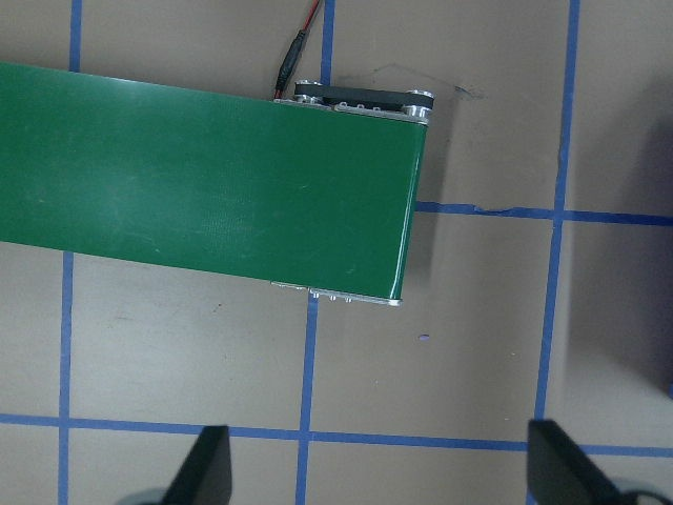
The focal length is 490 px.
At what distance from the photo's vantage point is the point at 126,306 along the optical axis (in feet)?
1.618

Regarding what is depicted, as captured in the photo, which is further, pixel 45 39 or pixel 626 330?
pixel 626 330

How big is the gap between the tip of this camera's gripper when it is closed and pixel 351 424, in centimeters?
36.9

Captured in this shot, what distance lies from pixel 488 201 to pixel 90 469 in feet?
1.634

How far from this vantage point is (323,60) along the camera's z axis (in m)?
0.478

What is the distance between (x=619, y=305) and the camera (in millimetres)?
503

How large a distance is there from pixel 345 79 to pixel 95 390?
1.335 ft

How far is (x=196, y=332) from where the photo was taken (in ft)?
1.631

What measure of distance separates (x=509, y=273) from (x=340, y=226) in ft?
0.643

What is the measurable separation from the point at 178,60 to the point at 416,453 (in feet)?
1.536

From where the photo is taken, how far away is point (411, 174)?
1.368 feet

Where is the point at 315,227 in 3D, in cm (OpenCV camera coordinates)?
(-2.3, -1.9, 41.9)

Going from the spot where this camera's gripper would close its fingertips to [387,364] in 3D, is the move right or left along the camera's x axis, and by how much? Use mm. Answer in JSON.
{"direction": "right", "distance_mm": 35}

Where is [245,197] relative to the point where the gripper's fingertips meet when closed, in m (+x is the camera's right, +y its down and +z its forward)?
(-0.094, -0.105, 0.256)

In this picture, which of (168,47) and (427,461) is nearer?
(168,47)

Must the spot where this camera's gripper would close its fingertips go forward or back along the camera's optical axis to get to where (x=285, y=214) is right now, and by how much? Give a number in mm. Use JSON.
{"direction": "forward", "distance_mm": 258}

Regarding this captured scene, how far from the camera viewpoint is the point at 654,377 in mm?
510

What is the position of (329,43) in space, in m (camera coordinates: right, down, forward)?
(-0.013, -0.202, 0.477)

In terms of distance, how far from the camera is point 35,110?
411mm

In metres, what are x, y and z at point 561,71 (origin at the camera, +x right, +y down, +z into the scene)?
(0.218, -0.178, 0.484)

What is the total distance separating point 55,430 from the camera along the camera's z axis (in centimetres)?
50.2

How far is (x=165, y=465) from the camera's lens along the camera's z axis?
1.666 ft

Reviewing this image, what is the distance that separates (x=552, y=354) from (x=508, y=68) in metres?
0.295

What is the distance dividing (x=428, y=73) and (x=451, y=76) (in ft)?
0.077
